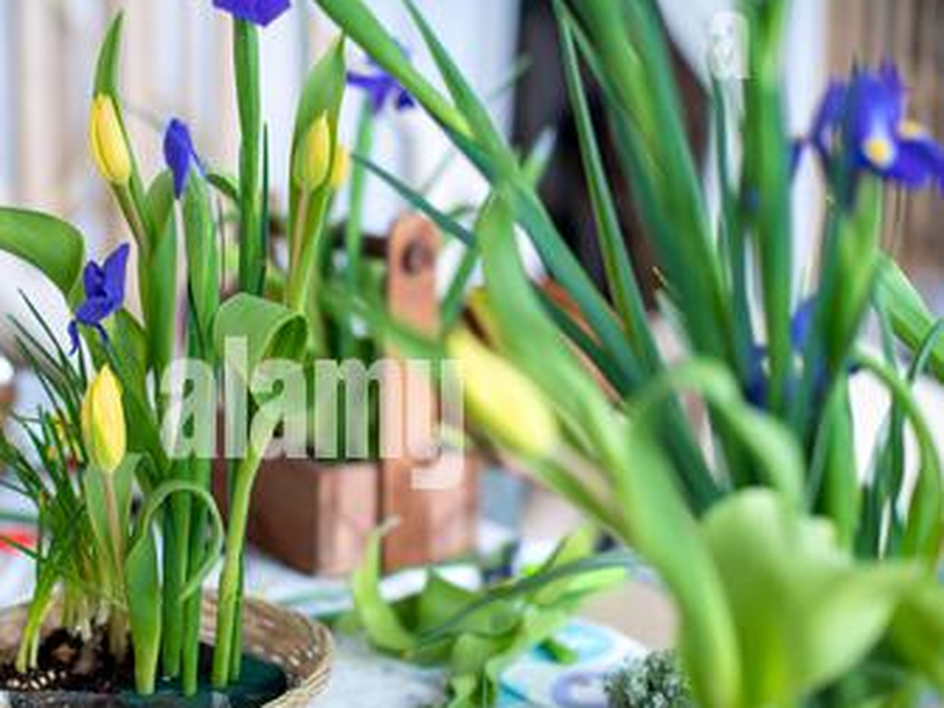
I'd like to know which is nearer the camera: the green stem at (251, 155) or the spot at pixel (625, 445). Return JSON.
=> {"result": "spot at pixel (625, 445)"}
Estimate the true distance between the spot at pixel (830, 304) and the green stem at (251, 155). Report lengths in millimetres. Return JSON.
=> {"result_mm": 451}
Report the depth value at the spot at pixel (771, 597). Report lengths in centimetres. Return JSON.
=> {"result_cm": 113.7}
